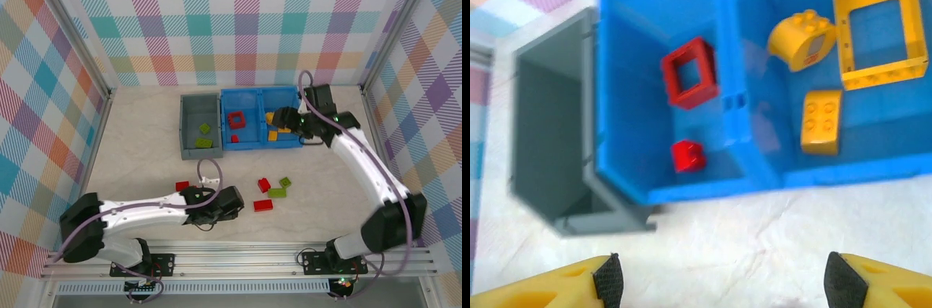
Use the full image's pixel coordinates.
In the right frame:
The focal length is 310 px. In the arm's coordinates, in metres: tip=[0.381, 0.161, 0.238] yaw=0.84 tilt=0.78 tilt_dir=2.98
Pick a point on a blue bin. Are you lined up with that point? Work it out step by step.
Blue bin: at (847, 170)
Going straight down, the gripper lands at: (836, 228)
Error right in the image ≈ 0.020 m
Error up in the image ≈ 0.047 m
Image right, in the arm's axes = (cos(yaw), sin(yaw)) = (cos(0.84), sin(0.84)) = (0.667, 0.745)
Image up, in the arm's axes = (-sin(yaw), cos(yaw)) = (-0.745, 0.667)
Move = error right · image right + error up · image up = 0.020 · (0.667, 0.745) + 0.047 · (-0.745, 0.667) = (-0.022, 0.046) m
New position = tip + move = (0.381, 0.161) + (-0.022, 0.046) = (0.359, 0.207) m
Length of the move = √((-0.022)² + 0.046²) = 0.051 m
Lined up (within 0.02 m)? 0.051 ≥ 0.02, so no
